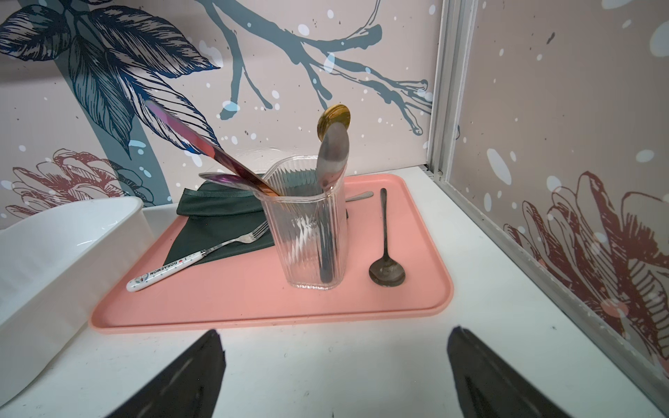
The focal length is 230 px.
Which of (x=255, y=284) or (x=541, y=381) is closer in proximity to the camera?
(x=541, y=381)

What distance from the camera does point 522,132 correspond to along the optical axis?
319 mm

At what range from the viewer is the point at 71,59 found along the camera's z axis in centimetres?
38.4

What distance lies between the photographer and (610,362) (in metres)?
0.18

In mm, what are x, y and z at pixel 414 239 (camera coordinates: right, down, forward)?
(101, 40, 304)

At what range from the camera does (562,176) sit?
0.898 feet

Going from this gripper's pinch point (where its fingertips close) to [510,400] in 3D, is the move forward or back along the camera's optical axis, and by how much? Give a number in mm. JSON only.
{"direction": "back", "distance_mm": 34}

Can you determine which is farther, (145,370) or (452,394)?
(145,370)

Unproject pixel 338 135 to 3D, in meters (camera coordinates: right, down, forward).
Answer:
(0.002, -0.049, 0.172)

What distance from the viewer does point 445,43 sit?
16.17 inches

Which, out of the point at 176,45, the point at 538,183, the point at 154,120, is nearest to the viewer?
the point at 538,183

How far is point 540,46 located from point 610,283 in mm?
256

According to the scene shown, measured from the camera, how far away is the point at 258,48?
41.4 cm

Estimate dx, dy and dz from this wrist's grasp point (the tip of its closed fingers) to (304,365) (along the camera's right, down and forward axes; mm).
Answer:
(-27, 75, 105)

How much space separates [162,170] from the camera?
1.569 ft

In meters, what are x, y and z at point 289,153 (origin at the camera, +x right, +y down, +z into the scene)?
(-0.098, -0.107, 0.503)

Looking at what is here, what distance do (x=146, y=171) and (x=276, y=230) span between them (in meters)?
0.42

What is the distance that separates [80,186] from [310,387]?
0.59m

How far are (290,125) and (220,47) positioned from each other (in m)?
0.17

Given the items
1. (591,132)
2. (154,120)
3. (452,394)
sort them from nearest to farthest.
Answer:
(452,394) < (591,132) < (154,120)

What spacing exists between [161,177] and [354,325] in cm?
48.5

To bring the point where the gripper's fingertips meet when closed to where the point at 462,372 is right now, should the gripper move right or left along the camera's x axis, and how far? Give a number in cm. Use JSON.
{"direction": "right", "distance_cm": 4.5}

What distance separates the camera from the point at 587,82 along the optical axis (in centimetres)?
23.6

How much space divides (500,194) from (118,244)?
21.14 inches

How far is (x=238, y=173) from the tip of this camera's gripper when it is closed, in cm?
13.5

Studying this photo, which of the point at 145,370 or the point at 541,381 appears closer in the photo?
the point at 541,381

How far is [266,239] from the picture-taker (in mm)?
326
